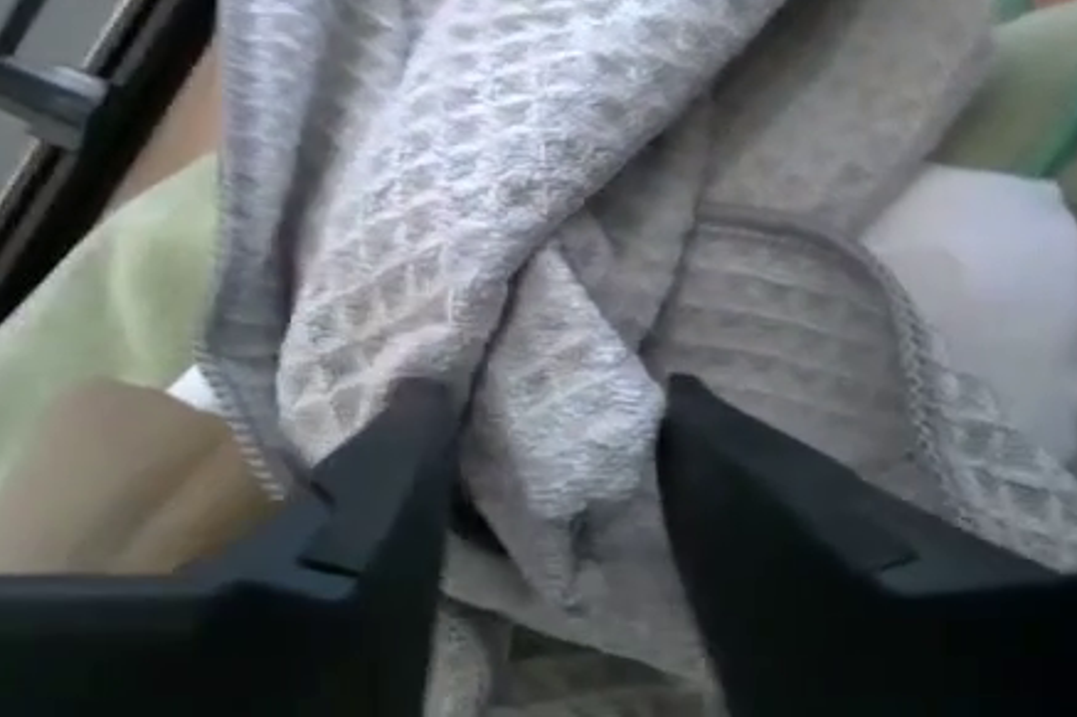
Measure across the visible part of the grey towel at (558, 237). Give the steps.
Actual span ≈ 13.4 cm
Edge pixels: (208, 323), (931, 146)
Apparent span = sqrt((931 - 208)^2 + (323 - 146)^2) = 744 px
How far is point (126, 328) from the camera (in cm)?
24.2
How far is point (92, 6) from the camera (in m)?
1.54
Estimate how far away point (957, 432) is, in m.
0.12
